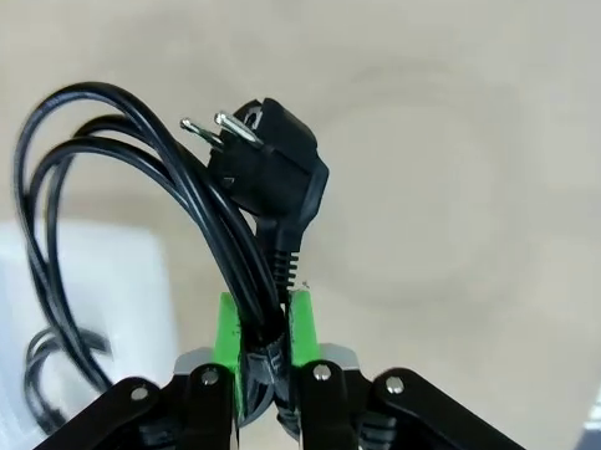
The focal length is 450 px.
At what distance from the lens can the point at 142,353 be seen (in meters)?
0.28

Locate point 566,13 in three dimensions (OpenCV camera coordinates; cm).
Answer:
(19.0, -14.5, 25.3)

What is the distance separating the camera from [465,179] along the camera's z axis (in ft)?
0.99

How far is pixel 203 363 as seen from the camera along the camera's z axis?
11.0 centimetres

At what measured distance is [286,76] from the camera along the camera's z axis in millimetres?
295

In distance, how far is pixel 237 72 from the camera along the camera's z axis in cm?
29.9

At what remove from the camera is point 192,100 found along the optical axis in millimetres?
309

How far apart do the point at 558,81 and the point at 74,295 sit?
0.43 metres

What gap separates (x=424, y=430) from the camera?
0.09 metres

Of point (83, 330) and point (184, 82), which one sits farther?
point (83, 330)

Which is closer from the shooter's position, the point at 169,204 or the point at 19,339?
the point at 169,204

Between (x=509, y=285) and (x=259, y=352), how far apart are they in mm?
250

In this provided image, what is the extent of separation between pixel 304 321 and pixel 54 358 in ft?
1.29

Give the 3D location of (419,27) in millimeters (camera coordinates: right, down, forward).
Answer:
(81, -130, 273)

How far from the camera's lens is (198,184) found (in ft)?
0.41

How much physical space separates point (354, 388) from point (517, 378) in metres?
0.30

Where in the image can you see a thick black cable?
(135,156)

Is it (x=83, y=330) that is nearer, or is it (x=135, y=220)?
(x=135, y=220)
